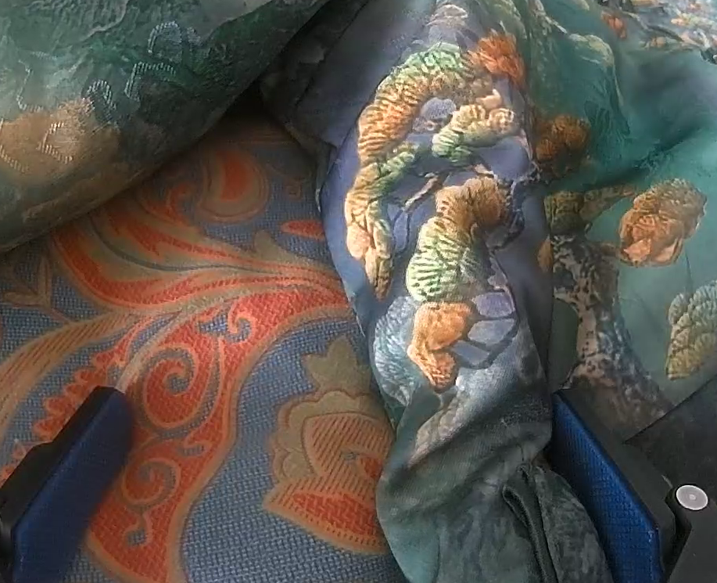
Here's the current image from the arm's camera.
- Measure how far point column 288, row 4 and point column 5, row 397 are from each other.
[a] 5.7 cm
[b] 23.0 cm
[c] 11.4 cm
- c
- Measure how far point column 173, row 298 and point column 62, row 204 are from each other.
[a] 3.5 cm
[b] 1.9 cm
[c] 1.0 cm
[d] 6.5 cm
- a
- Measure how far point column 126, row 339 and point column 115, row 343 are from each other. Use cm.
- 0.3 cm
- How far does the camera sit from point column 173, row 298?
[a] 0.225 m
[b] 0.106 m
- b
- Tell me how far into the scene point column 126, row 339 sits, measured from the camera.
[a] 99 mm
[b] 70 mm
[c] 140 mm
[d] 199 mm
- a
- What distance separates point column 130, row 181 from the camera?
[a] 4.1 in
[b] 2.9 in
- a
